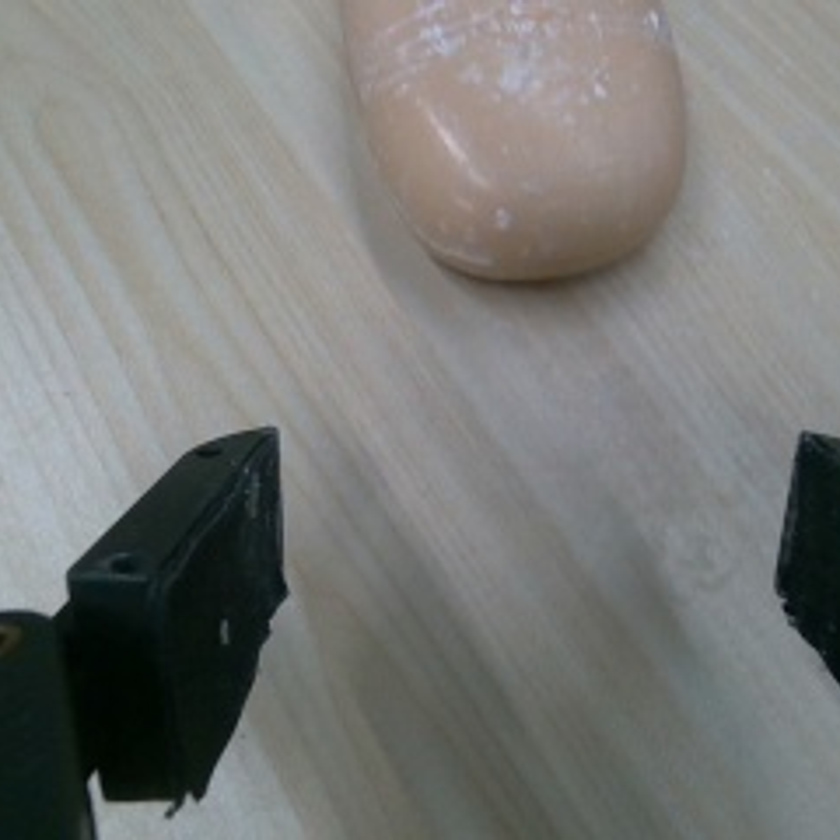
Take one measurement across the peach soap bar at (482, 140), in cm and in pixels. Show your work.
True size ~ 5.3 cm
Edge pixels: (369, 140), (684, 140)
Size in the image = 684 - 369 = 315 px
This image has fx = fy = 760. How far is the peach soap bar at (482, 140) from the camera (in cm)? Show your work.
Depth = focal length * true size / size in the image = 760 * 5.3 / 315 = 12.8 cm
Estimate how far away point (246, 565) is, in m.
0.084
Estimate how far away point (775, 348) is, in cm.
14.0
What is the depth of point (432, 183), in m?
0.123
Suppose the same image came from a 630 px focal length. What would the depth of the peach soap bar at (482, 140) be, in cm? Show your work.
Depth = focal length * true size / size in the image = 630 * 5.3 / 315 = 10.6 cm
